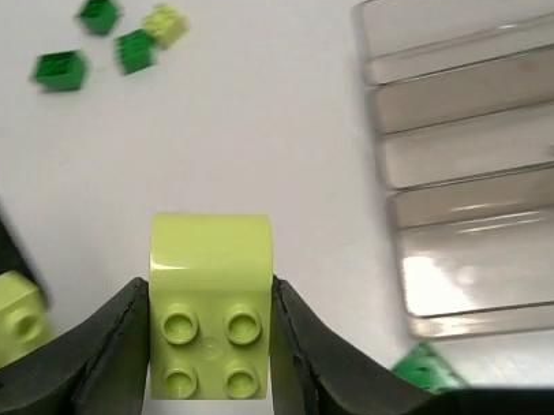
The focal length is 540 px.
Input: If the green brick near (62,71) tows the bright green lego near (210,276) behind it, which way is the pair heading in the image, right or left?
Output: Left.
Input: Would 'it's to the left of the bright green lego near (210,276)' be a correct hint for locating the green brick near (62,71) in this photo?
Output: Yes.
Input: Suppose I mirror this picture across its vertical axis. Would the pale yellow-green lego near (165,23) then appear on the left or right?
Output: Right.
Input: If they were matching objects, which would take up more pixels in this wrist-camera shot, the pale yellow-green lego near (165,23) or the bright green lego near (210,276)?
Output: The bright green lego.
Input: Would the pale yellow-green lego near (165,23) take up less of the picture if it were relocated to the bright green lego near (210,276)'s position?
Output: No.
